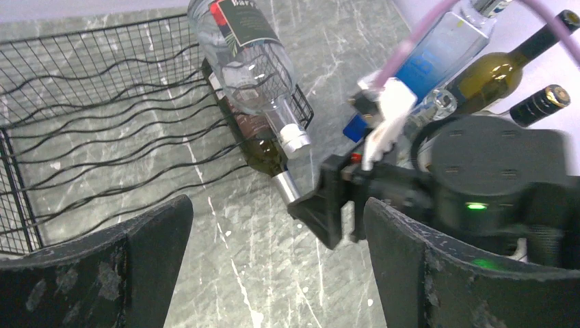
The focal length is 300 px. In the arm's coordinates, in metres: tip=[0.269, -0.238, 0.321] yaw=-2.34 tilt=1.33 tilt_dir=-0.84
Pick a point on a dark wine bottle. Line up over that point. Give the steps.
Dark wine bottle: at (269, 154)
Where the gripper would land: (224, 265)
Offset right in the picture ≈ 0.043 m
Offset up in the picture ≈ 0.151 m
Picture right, in the arm's axes = (cos(yaw), sin(yaw)) = (cos(-2.34), sin(-2.34)) = (-0.696, -0.718)
Picture up, in the arm's axes = (-sin(yaw), cos(yaw)) = (0.718, -0.696)
Move = offset right × picture right + offset up × picture up = 0.043 × (-0.696, -0.718) + 0.151 × (0.718, -0.696) = (0.078, -0.136) m
New position = tip + move = (0.269, -0.238) + (0.078, -0.136) = (0.347, -0.374) m
Distance to move = √(0.078² + (-0.136)²) = 0.157 m
Lined up already (within 0.02 m)? 0.157 ≥ 0.02, so no
